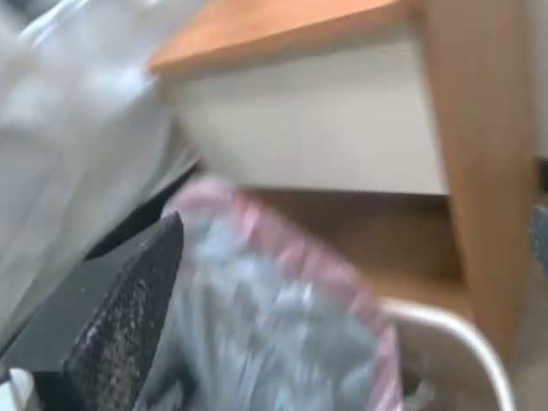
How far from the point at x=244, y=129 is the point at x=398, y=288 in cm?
31.8
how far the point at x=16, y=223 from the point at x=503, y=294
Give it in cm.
56.7
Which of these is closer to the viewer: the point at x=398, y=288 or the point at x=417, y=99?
point at x=417, y=99
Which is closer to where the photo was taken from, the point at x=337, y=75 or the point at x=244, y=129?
point at x=337, y=75
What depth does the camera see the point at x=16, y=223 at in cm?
41.0
